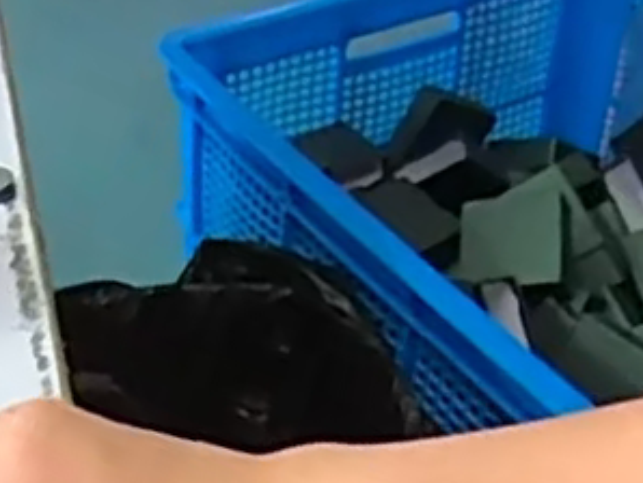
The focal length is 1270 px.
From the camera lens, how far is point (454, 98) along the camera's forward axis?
1.364 meters

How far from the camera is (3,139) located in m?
0.607

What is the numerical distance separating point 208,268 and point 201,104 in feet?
0.602

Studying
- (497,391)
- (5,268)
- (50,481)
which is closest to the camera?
(50,481)

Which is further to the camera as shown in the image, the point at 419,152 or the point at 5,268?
the point at 419,152

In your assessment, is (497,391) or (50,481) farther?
(497,391)

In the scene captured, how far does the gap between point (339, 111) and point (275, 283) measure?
353mm

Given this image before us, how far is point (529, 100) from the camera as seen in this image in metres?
1.484

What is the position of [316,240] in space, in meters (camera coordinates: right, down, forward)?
(-0.005, -0.001, 1.022)

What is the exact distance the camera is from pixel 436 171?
1.275 metres

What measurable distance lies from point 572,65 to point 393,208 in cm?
37.1

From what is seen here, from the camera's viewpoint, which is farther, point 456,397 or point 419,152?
point 419,152

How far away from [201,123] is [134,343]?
0.240m

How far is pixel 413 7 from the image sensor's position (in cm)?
127.2

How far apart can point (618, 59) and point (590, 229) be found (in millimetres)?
276

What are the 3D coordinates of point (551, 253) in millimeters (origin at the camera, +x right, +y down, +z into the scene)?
(201, 9, 1152)

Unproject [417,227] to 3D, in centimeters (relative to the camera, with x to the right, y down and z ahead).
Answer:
(8.7, -1.4, 118.9)

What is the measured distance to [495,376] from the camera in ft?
2.792

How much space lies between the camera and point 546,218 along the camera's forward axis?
1159 millimetres

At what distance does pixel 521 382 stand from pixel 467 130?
526 millimetres

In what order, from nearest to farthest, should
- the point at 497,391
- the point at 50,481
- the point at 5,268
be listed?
the point at 50,481, the point at 5,268, the point at 497,391

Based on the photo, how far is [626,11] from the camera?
1375 mm

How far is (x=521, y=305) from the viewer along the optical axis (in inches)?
42.14
